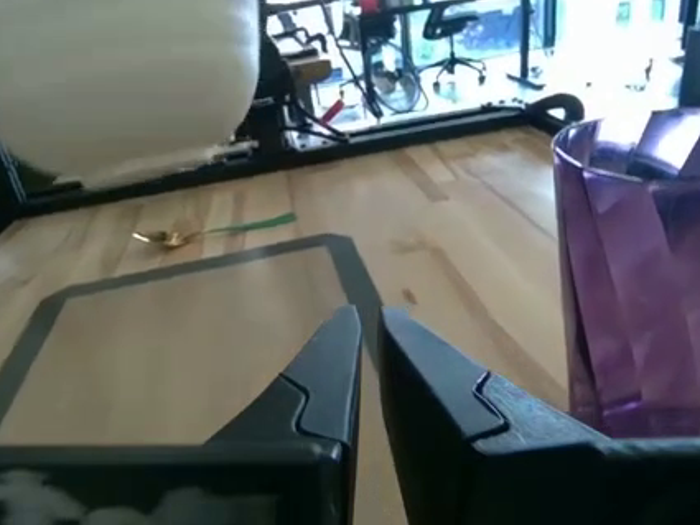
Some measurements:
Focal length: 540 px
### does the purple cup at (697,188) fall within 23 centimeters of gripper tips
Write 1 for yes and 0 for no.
1

